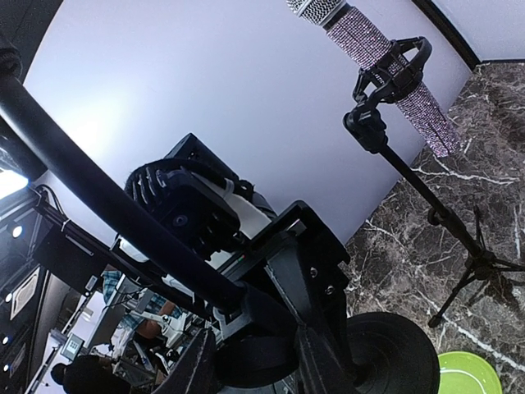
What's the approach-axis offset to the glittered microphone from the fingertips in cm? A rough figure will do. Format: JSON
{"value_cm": 19}
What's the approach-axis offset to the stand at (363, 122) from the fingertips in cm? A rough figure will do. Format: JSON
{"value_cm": 15}
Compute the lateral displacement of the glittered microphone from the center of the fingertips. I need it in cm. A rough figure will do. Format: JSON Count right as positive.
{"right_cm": 8}
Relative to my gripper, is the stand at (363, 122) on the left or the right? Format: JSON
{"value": "right"}
